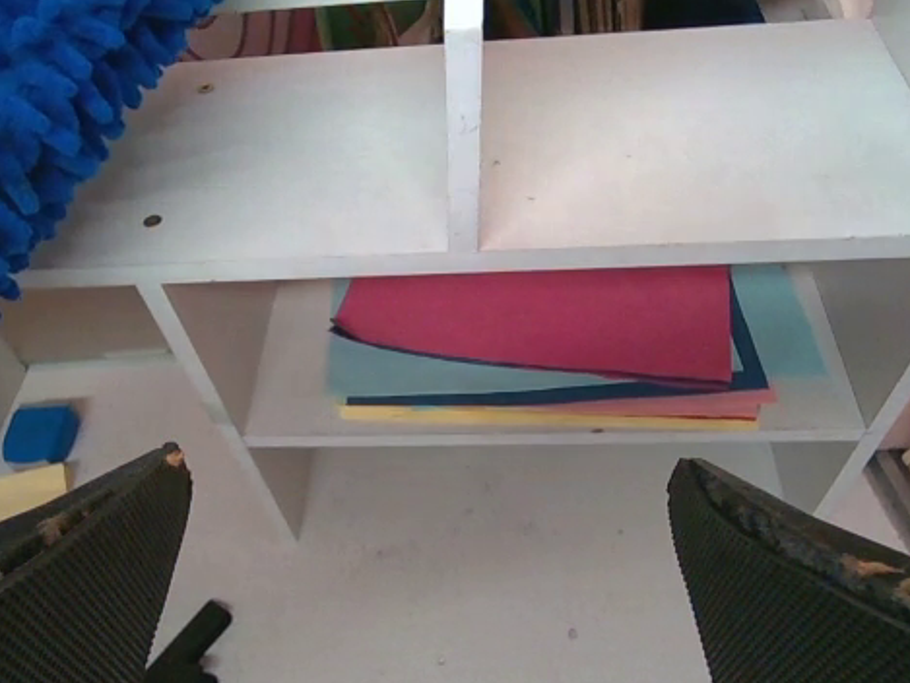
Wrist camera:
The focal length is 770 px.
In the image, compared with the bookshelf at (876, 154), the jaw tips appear lower.
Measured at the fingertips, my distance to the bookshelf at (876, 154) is 254 millimetres.
